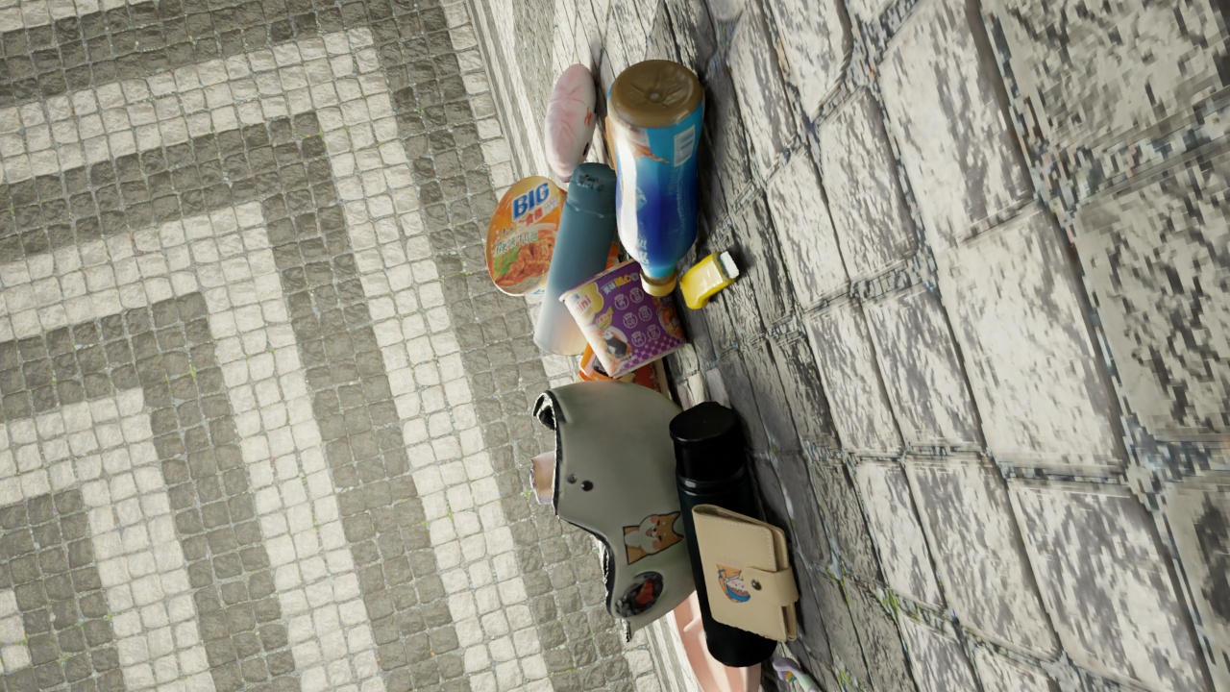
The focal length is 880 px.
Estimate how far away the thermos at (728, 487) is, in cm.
79.6
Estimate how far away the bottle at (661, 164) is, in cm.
66.6
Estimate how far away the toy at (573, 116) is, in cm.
100.2
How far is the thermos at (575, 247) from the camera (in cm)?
100.5
